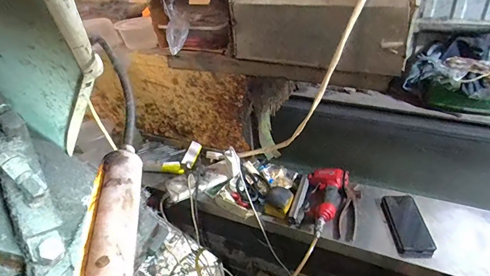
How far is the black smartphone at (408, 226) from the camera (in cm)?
86.9
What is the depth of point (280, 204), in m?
0.892
